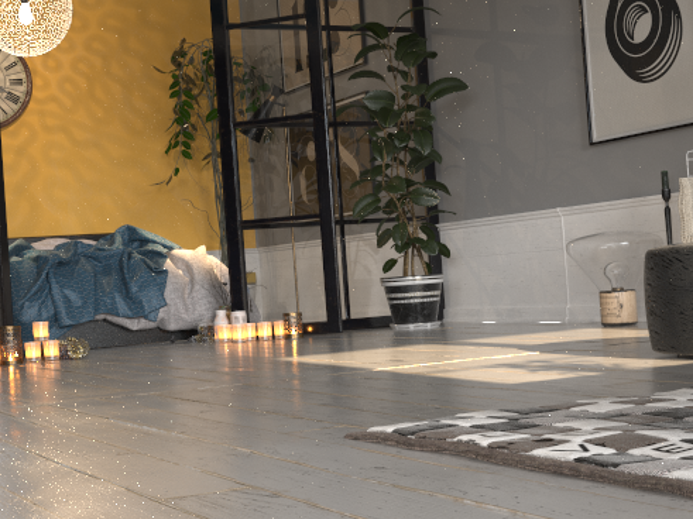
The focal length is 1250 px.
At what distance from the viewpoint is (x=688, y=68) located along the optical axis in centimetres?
577

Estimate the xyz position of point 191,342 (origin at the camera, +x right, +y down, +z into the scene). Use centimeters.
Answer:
(-89, 47, 708)

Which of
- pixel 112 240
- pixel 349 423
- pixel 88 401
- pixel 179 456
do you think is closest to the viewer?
pixel 179 456

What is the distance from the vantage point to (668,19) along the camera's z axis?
5865mm

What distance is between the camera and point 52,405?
358 cm

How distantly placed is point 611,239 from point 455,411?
3.10 meters

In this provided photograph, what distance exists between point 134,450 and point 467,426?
2.16 feet

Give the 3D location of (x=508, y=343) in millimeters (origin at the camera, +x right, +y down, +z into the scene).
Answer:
(652, 340, 5119)

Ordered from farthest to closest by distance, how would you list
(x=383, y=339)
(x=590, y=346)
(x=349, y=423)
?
(x=383, y=339) → (x=590, y=346) → (x=349, y=423)

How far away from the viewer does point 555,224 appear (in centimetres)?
670

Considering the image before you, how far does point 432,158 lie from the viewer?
6993 mm

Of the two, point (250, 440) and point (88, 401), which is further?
point (88, 401)

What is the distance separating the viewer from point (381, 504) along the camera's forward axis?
67.9 inches

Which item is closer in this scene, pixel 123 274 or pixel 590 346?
pixel 590 346

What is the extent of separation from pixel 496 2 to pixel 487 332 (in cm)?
203

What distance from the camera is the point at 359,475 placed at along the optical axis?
1.99 metres

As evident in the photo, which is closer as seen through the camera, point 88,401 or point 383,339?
point 88,401

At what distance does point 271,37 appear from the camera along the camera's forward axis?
6.94 metres

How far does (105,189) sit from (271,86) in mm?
2888

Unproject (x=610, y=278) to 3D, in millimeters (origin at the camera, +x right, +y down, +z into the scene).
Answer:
(1198, 87, 5818)

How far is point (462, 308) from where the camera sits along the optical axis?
7.51m

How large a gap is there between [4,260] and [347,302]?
2049 mm

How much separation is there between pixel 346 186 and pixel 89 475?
530 cm
